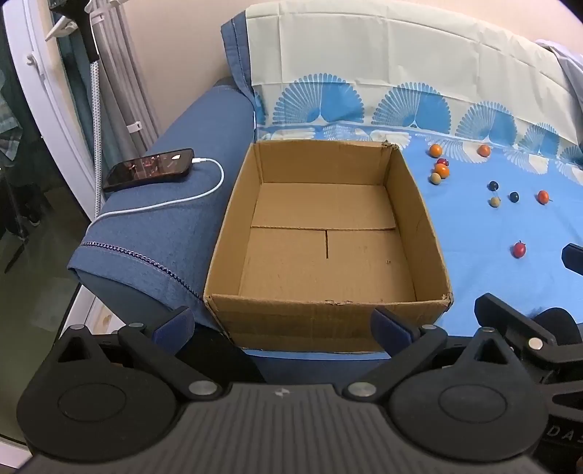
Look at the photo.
Is the separation between the spot at <148, 73> and the camera under 1.3 m?
A) Yes B) No
A
Could you estimate how far the spot at <51, 248> is from the camera?
A) 0.616 m B) 0.905 m
B
need distance the spot at <51, 248> to the spot at <388, 62>
A) 2.257 m B) 1.504 m C) 3.389 m
B
How far are the spot at <306, 326> and the spot at <148, 73> from each other?
A) 1.544 m B) 2.182 m C) 1.093 m
C
What's the camera depth reading for the spot at <369, 242>?
A) 0.055 m B) 0.445 m C) 0.110 m D) 0.221 m
B
Which of the spot at <388, 62> and the spot at <206, 454> is at the greater distance from the camera?
A) the spot at <206, 454> B) the spot at <388, 62>
B
